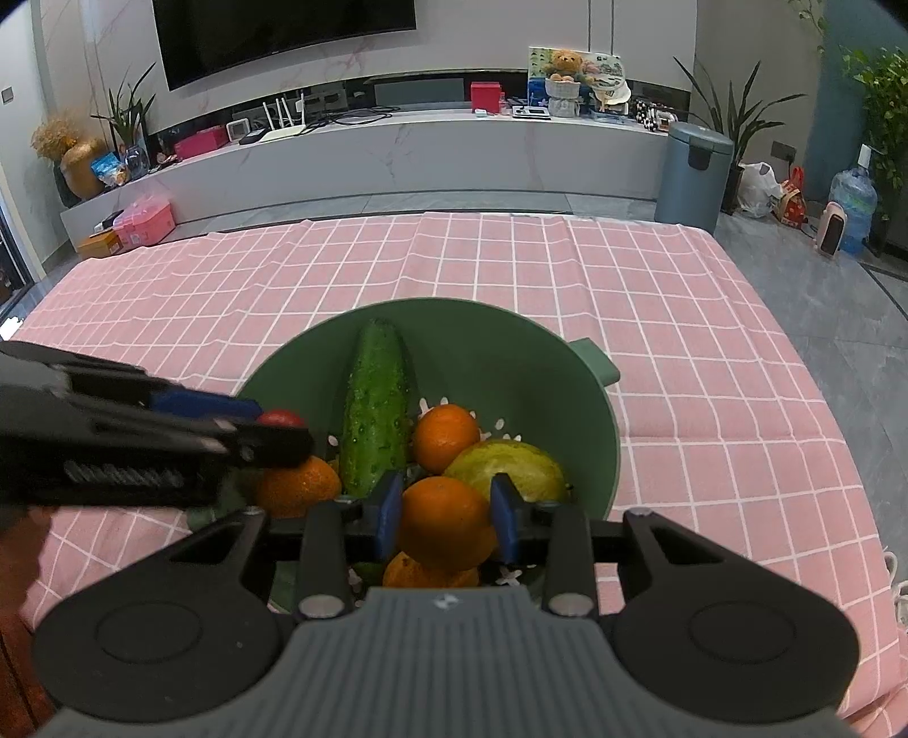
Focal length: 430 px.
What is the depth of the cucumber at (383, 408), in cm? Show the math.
Real span: about 3.8 cm
Edges: (344, 406), (412, 411)
Apparent span = sqrt((412 - 344)^2 + (411 - 406)^2) = 68 px
Depth = focal length * real span / apparent span = 430 * 3.8 / 68 = 24.0 cm
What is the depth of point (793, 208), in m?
1.36
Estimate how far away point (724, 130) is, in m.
1.29
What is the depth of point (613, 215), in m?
1.41
